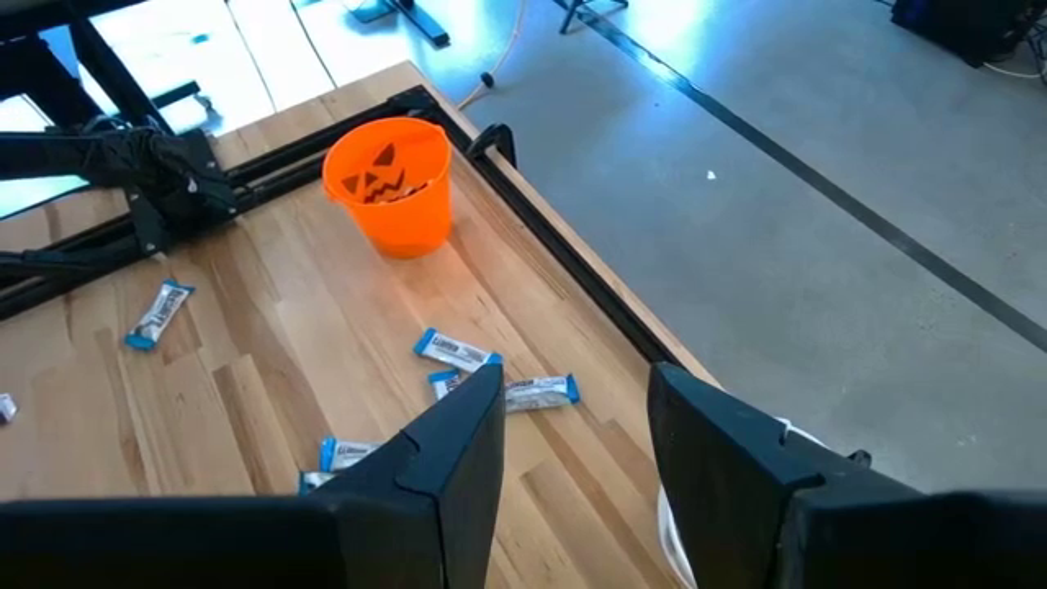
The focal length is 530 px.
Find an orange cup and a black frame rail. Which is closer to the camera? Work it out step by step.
Orange cup: pixel (386, 162), depth: about 68.4 cm
Black frame rail: pixel (278, 172), depth: about 76.8 cm
Comparison: 68.4 < 76.8
Answer: orange cup
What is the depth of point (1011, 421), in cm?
138.7
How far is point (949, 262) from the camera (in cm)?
167.4
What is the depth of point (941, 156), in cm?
193.9
